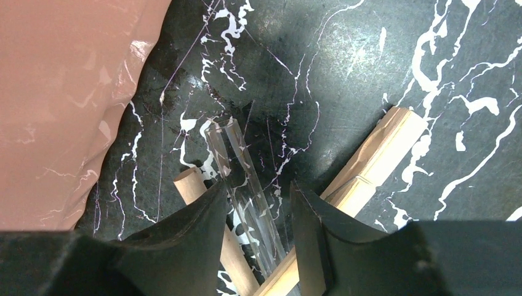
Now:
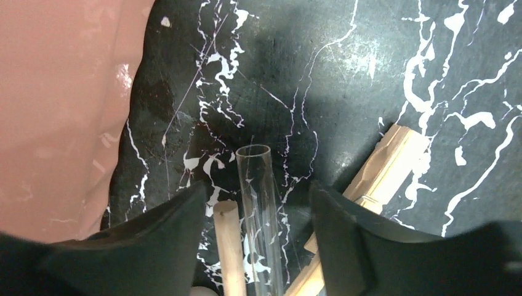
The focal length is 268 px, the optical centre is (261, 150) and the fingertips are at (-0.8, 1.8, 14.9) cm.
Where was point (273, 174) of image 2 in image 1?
[271, 144]
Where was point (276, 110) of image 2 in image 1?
[280, 76]
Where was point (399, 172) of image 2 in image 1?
[394, 155]
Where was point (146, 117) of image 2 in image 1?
[146, 71]
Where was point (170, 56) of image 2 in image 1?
[176, 7]
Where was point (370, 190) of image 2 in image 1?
[364, 171]
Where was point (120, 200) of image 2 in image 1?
[111, 158]
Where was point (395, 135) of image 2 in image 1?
[393, 116]
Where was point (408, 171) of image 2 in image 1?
[404, 153]
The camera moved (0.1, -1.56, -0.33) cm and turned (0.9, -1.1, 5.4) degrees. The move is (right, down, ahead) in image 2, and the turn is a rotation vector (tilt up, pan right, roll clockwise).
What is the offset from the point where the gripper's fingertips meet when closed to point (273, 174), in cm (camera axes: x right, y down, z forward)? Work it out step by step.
Match in image 1: (271, 144)
Lens distortion: small
Without the rotation = (271, 144) rotated by (-0.9, 1.1, -5.4) degrees = (276, 147)
Shift in y = 147 - 174 = -27 px
Pixels from centre = 147 - 150 = -3 px
Depth = (focal length * move down - pixels from centre * move ahead) / shift = (268 * (-1.56) - (-3) * (-0.33)) / (-27) = (-418.08 - 0.99) / (-27) = -419.07 / (-27) = 15.5 cm
Right of the camera = (x - centre x) * depth / focal length = (273 - 261) * 15.5 / 268 = 0.7 cm
Down from the camera = (y - centre y) * depth / focal length = (174 - 150) * 15.5 / 268 = 1.4 cm
From the fingertips = (right, down, depth) - fingertips = (0.7, 1.4, 15.5) - (-0.8, 1.8, 14.9) = (1.5, -0.4, 0.6) cm
Between the fingers? maybe
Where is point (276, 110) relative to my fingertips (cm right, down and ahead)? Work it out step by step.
Match in image 1: (280, 76)
Lens distortion: small
Without the rotation = (280, 76) rotated by (-0.9, 1.1, -5.4) degrees = (278, 79)
Shift in y = 79 - 110 = -31 px
Pixels from centre = 79 - 150 = -71 px
Depth = (focal length * move down - pixels from centre * move ahead) / shift = (268 * (-1.56) - (-71) * (-0.33)) / (-31) = (-418.08 - 23.43) / (-31) = -441.51 / (-31) = 14.2 cm
Right of the camera = (x - centre x) * depth / focal length = (276 - 261) * 14.2 / 268 = 0.8 cm
Down from the camera = (y - centre y) * depth / focal length = (110 - 150) * 14.2 / 268 = -2.1 cm
From the fingertips = (right, down, depth) - fingertips = (0.8, -2.1, 14.2) - (-0.8, 1.8, 14.9) = (1.6, -3.9, -0.7) cm
Between the fingers? no
